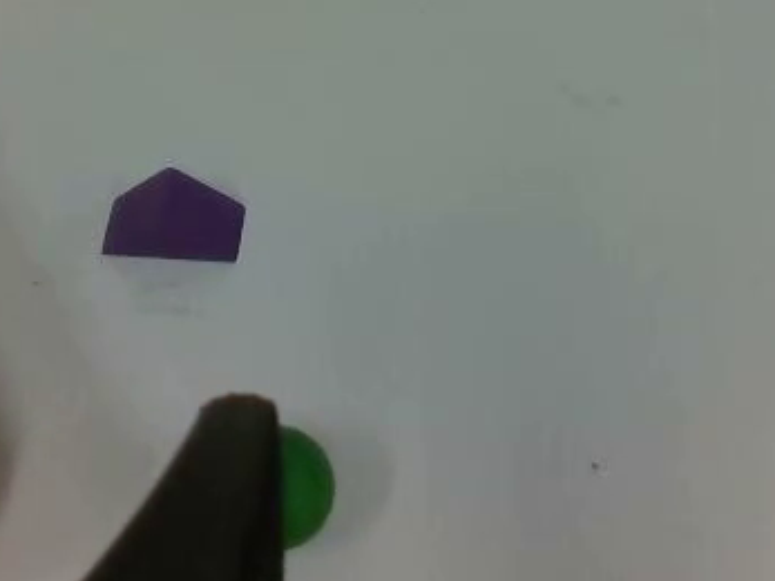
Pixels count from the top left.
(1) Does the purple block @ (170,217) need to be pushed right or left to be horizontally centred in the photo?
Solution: Right
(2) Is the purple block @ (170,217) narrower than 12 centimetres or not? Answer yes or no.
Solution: Yes
